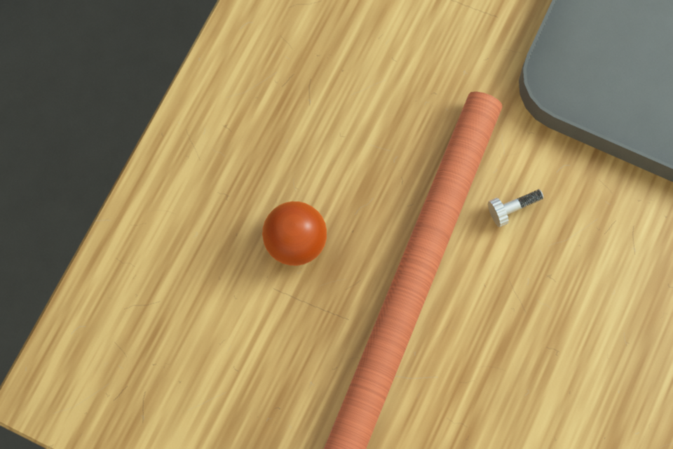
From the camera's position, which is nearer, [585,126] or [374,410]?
[374,410]

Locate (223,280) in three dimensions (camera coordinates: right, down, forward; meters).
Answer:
(-0.076, 0.038, 0.834)

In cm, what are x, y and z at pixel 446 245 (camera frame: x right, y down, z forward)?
(7.4, 1.4, 82.8)

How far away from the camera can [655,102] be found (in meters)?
0.869

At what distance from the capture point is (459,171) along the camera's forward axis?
830 millimetres

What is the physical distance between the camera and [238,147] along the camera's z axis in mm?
861

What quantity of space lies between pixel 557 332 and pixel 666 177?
0.440 ft

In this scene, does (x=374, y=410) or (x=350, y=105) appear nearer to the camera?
(x=374, y=410)

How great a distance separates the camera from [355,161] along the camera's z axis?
0.858 m

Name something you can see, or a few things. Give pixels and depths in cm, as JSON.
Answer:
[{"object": "ball", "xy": [294, 233], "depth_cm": 80.0}]

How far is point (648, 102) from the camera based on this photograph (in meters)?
0.869

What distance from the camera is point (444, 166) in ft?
2.737

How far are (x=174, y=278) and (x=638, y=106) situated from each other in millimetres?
344

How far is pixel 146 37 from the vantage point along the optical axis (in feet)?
5.872

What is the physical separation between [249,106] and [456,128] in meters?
0.145

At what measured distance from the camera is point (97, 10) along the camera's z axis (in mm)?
1801

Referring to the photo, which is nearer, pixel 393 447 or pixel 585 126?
pixel 393 447

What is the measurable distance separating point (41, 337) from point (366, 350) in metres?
0.216
